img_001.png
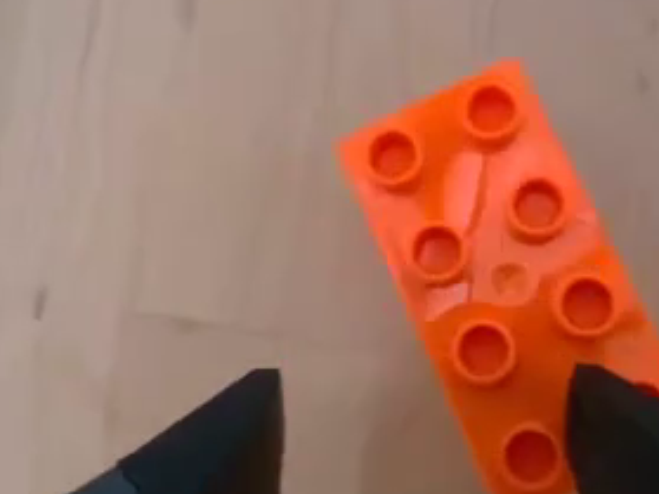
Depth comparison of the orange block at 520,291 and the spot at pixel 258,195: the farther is the spot at pixel 258,195.
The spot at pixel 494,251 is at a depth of 10.9 cm.
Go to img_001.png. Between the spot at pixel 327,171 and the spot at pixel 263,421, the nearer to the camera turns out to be the spot at pixel 263,421.
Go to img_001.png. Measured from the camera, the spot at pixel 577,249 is 10.7 cm away.
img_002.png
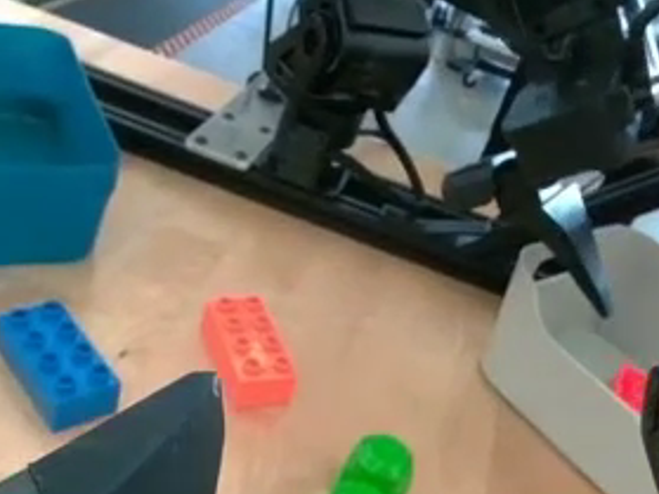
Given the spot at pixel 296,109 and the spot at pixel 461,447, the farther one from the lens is the spot at pixel 296,109.
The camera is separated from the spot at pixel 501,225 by 51.3 cm.
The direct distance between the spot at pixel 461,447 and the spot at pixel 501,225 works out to 17.0 cm.
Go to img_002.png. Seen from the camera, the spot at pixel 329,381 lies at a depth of 41.9 cm.
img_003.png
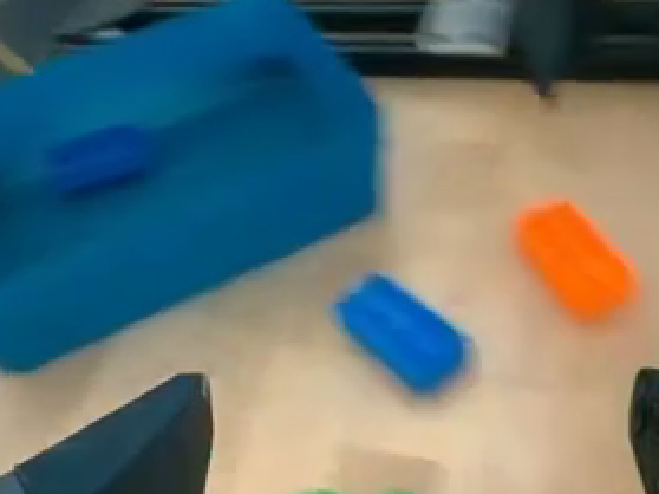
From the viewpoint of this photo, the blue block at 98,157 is 49.1 cm away.
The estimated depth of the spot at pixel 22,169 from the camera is 51.4 cm.
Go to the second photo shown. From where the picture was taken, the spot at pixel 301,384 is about 41.1 cm away.
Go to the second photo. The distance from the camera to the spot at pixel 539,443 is 42.3 cm.
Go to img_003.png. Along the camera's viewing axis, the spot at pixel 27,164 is 51.4 cm out.
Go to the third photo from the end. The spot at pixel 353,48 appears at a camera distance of 14.1 cm.
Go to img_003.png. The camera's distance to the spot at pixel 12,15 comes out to 262.3 cm.
